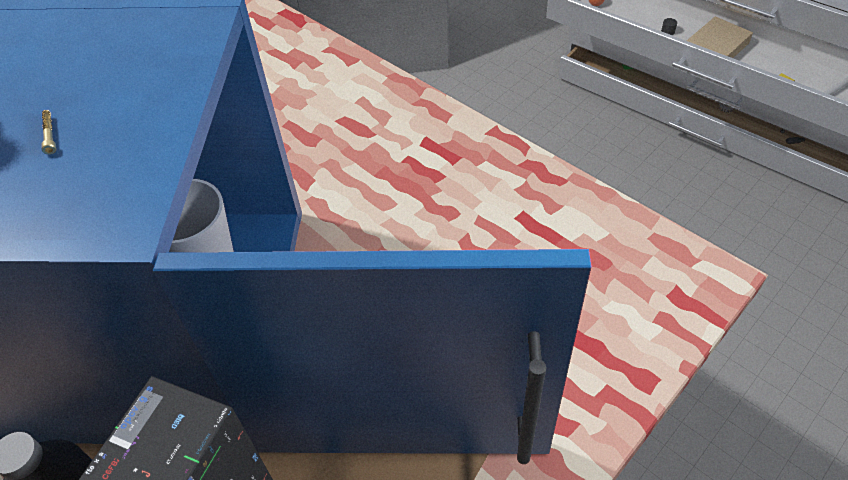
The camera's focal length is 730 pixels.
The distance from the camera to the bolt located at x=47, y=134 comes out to 0.52 metres.
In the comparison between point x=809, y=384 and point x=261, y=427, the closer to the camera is point x=261, y=427.
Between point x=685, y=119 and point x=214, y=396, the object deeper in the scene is point x=685, y=119.
